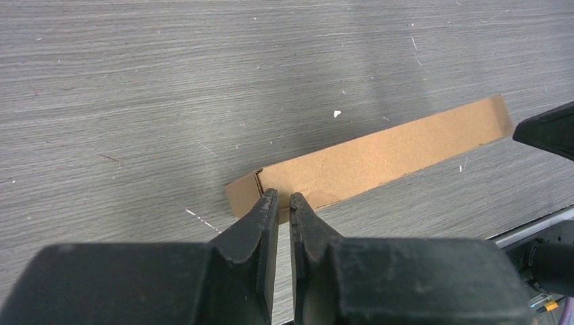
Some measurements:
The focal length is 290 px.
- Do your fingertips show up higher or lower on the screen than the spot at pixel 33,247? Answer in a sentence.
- The fingertips are higher in the picture.
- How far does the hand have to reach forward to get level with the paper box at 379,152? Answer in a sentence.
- The approach depth from the fingertips to the paper box at 379,152 is about 35 mm.
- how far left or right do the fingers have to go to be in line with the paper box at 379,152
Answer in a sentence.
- Taken left-right from the claw, the paper box at 379,152 is located 58 mm to the right.
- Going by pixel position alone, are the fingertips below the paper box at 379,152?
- Yes.
